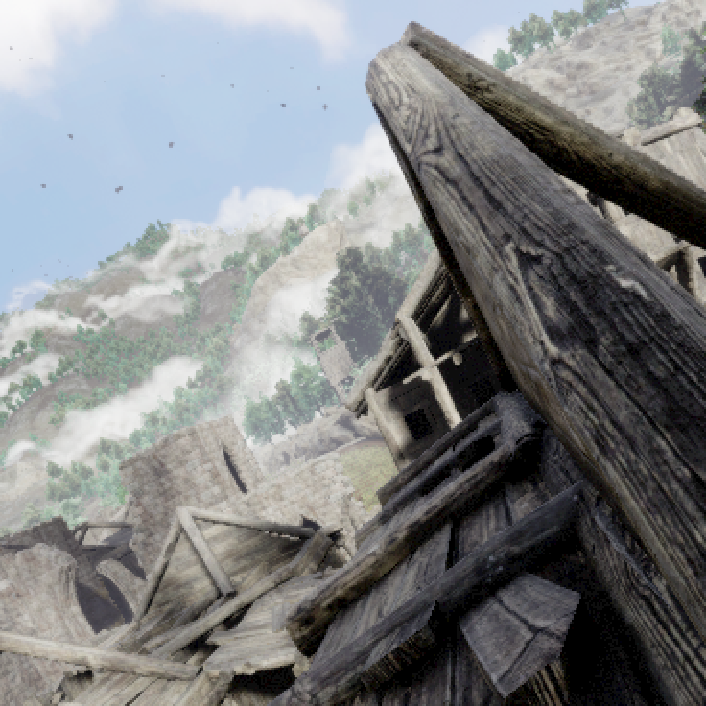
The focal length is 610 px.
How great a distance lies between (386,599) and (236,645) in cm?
1239

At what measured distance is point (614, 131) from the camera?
14.6 m

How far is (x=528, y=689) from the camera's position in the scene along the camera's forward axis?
142cm

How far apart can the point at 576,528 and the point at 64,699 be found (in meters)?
19.6

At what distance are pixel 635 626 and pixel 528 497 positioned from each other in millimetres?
2201

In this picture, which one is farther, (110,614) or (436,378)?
(110,614)

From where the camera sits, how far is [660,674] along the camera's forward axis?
1.39m

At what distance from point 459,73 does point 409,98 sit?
1.55m

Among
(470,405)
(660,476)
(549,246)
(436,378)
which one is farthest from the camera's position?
(470,405)

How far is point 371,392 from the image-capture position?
20.7 metres

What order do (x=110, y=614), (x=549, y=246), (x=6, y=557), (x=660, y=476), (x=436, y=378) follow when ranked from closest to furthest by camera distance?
(x=660, y=476), (x=549, y=246), (x=436, y=378), (x=6, y=557), (x=110, y=614)

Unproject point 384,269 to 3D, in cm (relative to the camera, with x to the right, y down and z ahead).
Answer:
(401, -911, 7323)

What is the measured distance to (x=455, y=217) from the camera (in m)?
2.61

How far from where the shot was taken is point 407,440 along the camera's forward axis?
20.5m

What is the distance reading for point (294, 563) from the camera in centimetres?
2021

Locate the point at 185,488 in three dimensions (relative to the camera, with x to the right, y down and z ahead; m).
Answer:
(-8.53, 7.11, 31.90)

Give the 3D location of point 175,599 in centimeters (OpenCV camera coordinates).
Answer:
(-707, 996, 2415)

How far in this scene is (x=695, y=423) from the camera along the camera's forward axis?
1.14 metres

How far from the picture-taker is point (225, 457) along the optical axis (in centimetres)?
3735

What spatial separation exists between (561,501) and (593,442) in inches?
62.4

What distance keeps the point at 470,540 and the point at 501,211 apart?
238 centimetres

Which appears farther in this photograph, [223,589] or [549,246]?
[223,589]

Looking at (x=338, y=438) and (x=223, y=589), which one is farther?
(x=338, y=438)
